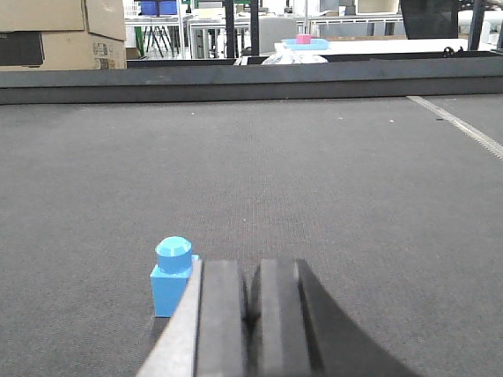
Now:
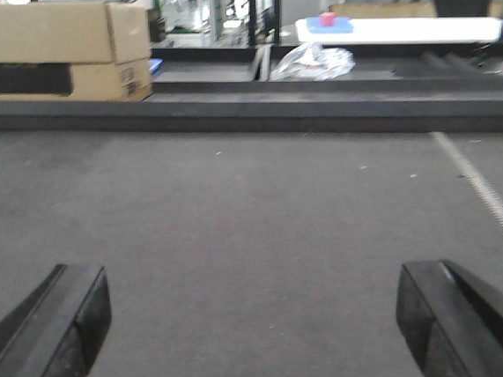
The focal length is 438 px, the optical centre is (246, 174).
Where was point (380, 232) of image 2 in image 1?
[359, 155]
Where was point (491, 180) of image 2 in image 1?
[469, 121]
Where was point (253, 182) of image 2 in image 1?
[227, 130]
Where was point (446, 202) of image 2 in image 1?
[425, 135]
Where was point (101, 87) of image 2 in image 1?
[73, 57]
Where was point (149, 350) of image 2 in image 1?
[106, 240]
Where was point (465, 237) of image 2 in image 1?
[447, 156]
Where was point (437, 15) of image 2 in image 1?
[408, 37]
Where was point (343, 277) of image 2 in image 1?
[321, 185]
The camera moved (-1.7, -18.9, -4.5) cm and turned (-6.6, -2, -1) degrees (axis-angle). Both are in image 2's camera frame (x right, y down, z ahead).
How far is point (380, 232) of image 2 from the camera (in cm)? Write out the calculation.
Same point in image 1: (359, 155)
Lens distortion: small
Without the rotation = (359, 155) rotated by (6.6, 2, 1) degrees = (378, 106)
Parallax in y = 106 - 232 = -126 px
Pixels from centre = 106 - 174 = -68 px
Depth = (focal length * move down - pixels from centre * move ahead) / parallax = (438 * (-18.9) - (-68) * (-4.5)) / (-126) = (-8278.2 - 306) / (-126) = -8584.2 / (-126) = 68.1 cm
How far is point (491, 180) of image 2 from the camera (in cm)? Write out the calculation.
Same point in image 1: (469, 121)
Lens distortion: small
Without the rotation = (469, 121) rotated by (6.6, 2, 1) degrees = (495, 72)
Parallax in y = 72 - 180 = -108 px
Pixels from centre = 72 - 174 = -102 px
Depth = (focal length * move down - pixels from centre * move ahead) / parallax = (438 * (-18.9) - (-102) * (-4.5)) / (-108) = (-8278.2 - 459) / (-108) = -8737.2 / (-108) = 80.9 cm
